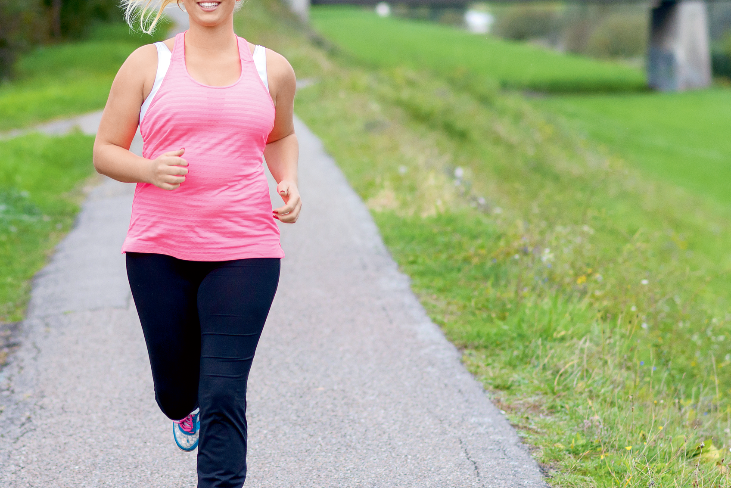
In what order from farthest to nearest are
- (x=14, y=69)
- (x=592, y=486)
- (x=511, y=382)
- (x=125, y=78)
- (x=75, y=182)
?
(x=14, y=69) → (x=75, y=182) → (x=511, y=382) → (x=592, y=486) → (x=125, y=78)

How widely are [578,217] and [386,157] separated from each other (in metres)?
2.69

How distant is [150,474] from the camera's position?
4859 mm

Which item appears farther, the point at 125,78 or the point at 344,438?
the point at 344,438

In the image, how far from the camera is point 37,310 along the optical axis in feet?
25.4

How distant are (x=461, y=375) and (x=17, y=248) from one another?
5.16 meters

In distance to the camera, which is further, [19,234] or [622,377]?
[19,234]

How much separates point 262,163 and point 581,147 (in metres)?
21.8

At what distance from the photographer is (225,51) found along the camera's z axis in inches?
145

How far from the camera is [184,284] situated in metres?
3.66

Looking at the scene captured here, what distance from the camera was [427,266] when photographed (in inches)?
324

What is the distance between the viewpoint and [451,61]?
5349 centimetres

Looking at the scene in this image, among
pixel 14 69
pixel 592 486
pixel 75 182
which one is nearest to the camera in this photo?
pixel 592 486

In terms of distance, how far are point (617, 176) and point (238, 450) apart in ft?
50.1

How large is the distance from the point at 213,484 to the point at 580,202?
10.9m

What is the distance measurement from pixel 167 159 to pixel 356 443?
2.15m

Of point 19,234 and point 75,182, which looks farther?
point 75,182

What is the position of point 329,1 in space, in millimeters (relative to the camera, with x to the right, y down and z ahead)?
(-1559, -10447, 48297)

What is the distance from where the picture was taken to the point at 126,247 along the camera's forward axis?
3.66 meters

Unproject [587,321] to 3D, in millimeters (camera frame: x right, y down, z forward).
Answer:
(1296, 454, 6673)

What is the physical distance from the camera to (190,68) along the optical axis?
3.62 m

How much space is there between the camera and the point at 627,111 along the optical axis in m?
41.6

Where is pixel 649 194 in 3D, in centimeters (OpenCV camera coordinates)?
(481, -84, 1935)
